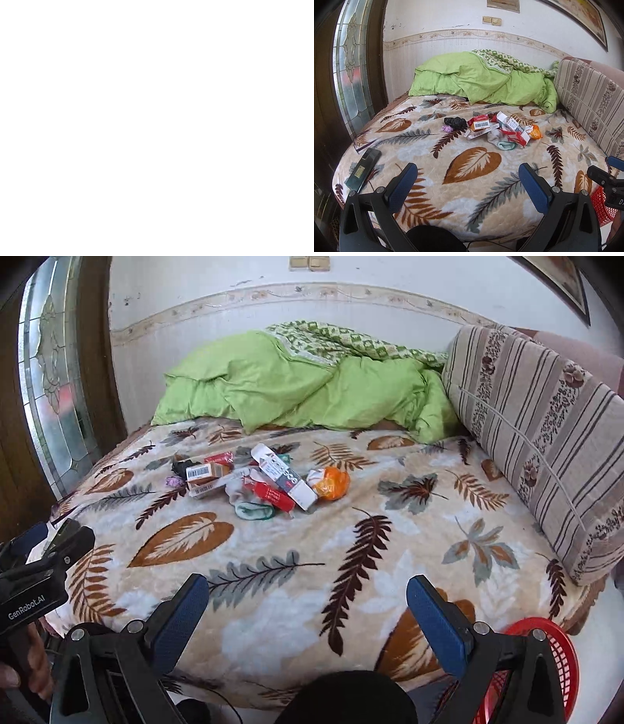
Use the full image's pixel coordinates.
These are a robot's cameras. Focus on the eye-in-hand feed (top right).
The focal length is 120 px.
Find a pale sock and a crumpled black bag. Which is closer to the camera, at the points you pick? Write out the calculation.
Pale sock: pixel (499, 142), depth ~ 36.7 cm
Crumpled black bag: pixel (455, 122), depth ~ 42.5 cm
Comparison: 36.7 < 42.5
Closer to the camera: pale sock
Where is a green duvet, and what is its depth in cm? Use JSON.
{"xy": [484, 81], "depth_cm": 69.0}
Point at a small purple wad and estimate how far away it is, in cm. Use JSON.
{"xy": [446, 128], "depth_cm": 42.4}
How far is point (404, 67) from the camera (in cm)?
93.5
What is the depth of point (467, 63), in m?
0.683
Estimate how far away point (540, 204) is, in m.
0.061
